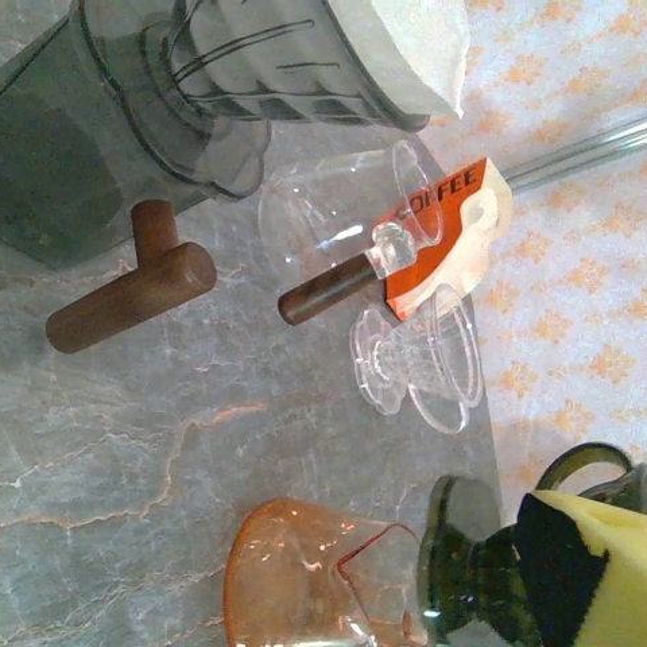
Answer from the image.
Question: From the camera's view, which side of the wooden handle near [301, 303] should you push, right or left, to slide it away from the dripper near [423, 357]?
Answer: Right.

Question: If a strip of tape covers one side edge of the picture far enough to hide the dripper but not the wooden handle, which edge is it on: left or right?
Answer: Right.

